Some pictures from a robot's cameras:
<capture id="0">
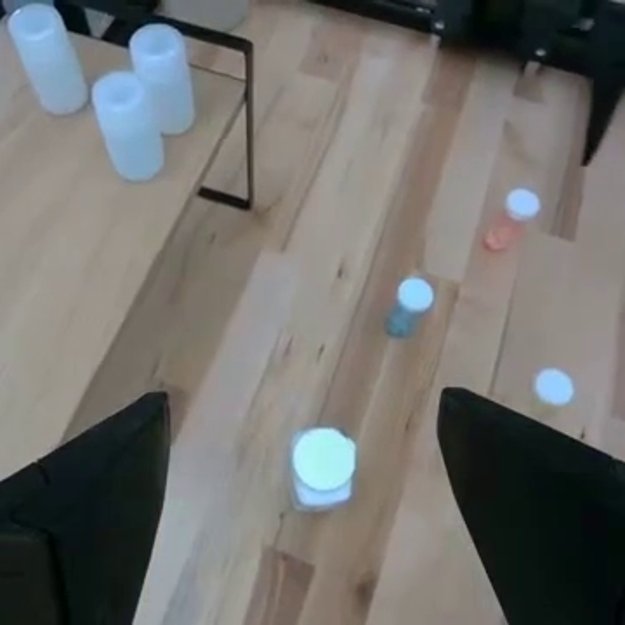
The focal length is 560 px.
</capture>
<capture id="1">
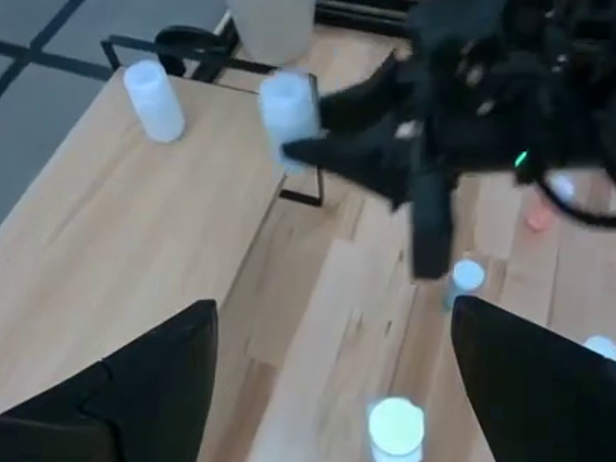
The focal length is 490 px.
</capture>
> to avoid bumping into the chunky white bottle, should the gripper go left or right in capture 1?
Right
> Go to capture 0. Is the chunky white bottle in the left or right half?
Left
